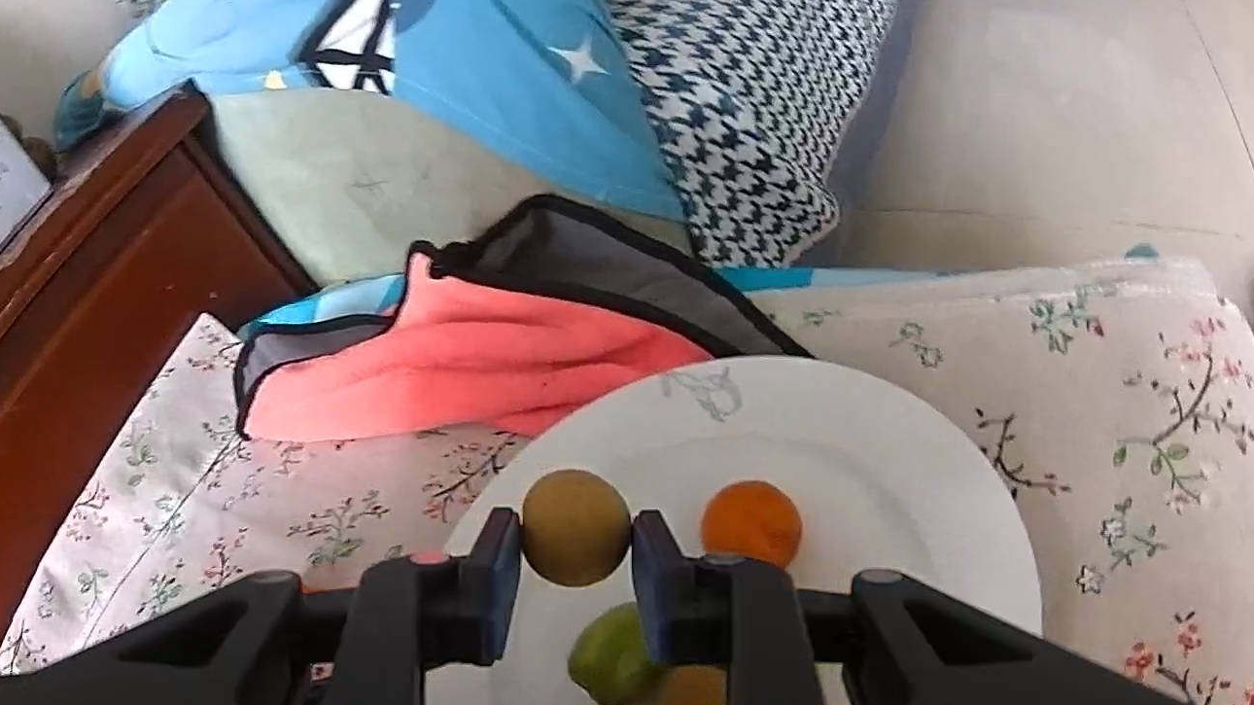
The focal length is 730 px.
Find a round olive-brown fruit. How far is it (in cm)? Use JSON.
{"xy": [573, 511], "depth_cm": 14.1}
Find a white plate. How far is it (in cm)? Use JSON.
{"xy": [886, 481], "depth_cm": 21.6}
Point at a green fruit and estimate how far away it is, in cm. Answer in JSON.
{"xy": [610, 665], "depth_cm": 19.5}
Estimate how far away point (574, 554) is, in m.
0.139
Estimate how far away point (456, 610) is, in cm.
9.4
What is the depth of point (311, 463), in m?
0.370
